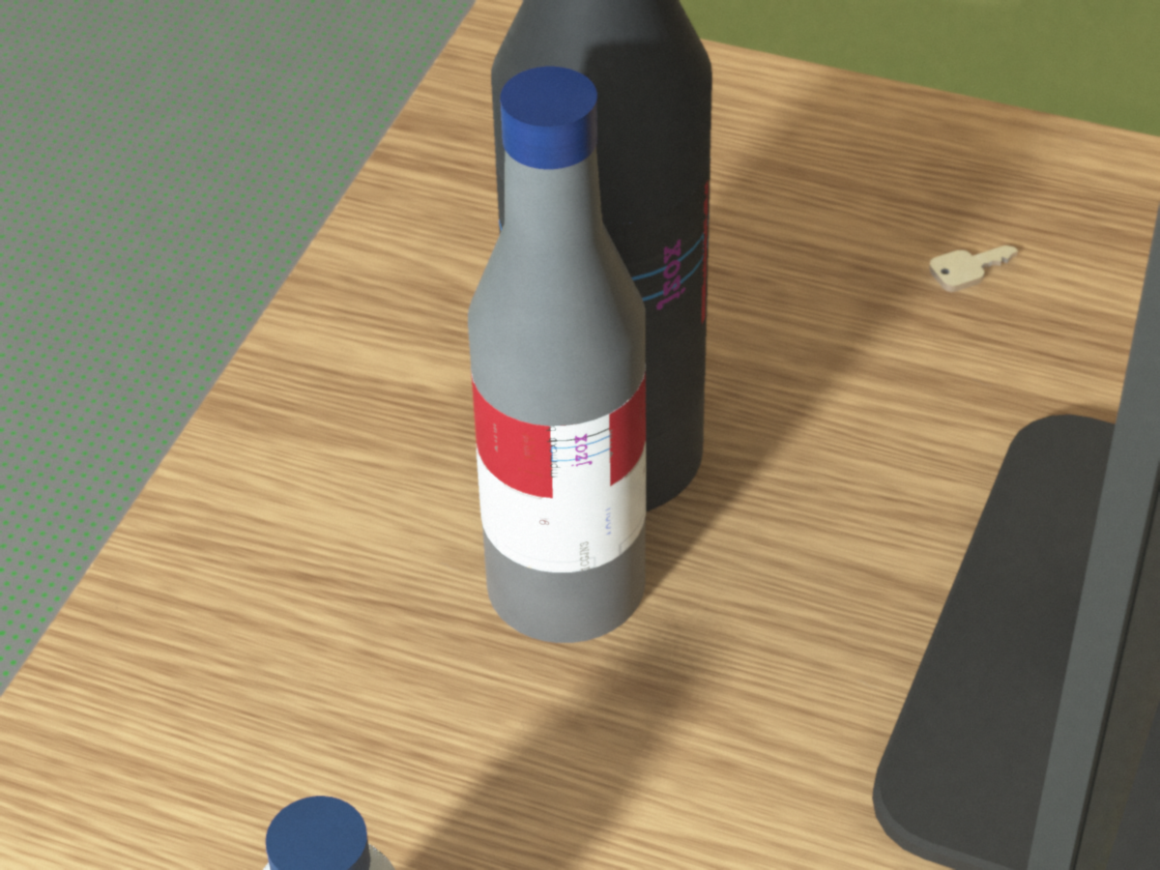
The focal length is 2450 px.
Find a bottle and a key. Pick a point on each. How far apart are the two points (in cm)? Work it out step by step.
Bottle: pixel (559, 380), depth: about 80.5 cm
Key: pixel (967, 267), depth: about 103.6 cm
Difference across the image: about 17.9 cm
Depth difference = 103.6 - 80.5 = 23.1 cm
Straight-line distance = sqrt(difference across the image^2 + depth difference^2) = sqrt(17.9^2 + 23.1^2) = 29.2 cm
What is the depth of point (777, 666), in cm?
89.4
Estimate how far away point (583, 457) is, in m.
0.833
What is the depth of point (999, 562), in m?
0.913
